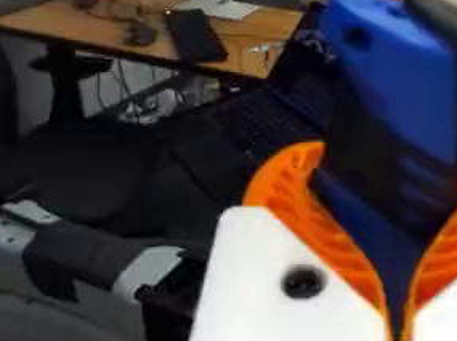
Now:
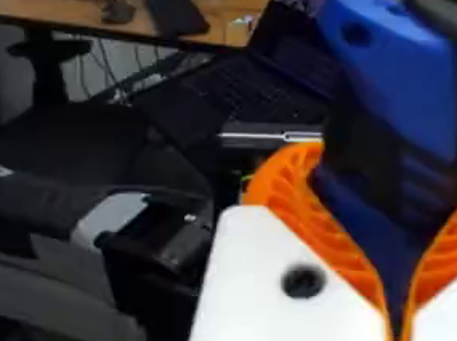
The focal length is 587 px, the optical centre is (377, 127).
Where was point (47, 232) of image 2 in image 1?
[90, 281]
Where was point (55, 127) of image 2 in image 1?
[71, 142]
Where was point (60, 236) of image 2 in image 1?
[102, 285]
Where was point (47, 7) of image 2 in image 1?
[71, 25]
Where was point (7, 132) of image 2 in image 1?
[27, 147]
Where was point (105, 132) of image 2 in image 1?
[119, 149]
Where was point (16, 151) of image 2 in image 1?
[33, 164]
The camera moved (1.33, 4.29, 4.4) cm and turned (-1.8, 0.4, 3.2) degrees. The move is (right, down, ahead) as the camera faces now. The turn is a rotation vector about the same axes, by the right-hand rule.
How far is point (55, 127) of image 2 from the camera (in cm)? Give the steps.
Match in image 1: (71, 142)
Lens distortion: small
Without the rotation = (71, 142) rotated by (1.8, -0.4, -3.2) degrees = (67, 141)
Parallax in y = 141 − 127 = 14 px
Pixels from centre = 141 − 127 = 14 px
Depth = (focal length × move down − pixels from centre × move ahead) / parallax = (587 × 4.29 − 14 × 4.4) / 14 = (2518.23 − 61.6) / 14 = 2456.63 / 14 = 175.5 cm
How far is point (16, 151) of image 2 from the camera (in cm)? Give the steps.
Match in image 1: (33, 164)
Lens distortion: small
Without the rotation = (33, 164) rotated by (1.8, -0.4, -3.2) degrees = (30, 165)
Parallax in x = 30 − 16 = 14 px
Pixels from centre = 30 − 377 = -347 px
Depth = (focal length × move right − pixels from centre × move ahead) / parallax = (587 × 1.33 − (-347) × 4.4) / 14 = (780.71 − (-1526.8)) / 14 = 2307.51 / 14 = 164.8 cm
